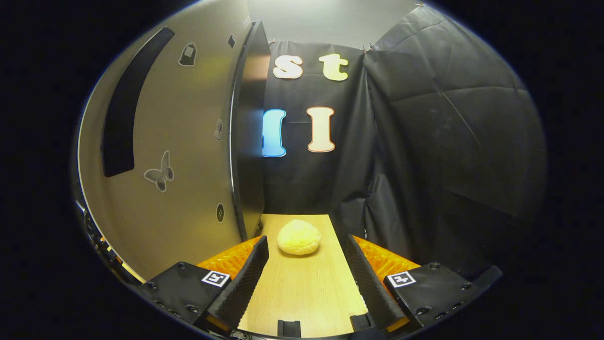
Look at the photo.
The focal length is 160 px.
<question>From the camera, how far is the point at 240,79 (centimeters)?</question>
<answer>31.1 cm</answer>
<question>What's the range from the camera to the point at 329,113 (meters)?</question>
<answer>0.869 m</answer>
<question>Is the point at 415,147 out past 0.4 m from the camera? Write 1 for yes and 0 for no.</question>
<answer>1</answer>
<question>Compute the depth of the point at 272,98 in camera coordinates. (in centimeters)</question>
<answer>80.7 cm</answer>
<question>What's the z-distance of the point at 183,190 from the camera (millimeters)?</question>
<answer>171 mm</answer>
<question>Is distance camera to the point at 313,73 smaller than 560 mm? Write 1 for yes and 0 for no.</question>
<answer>0</answer>
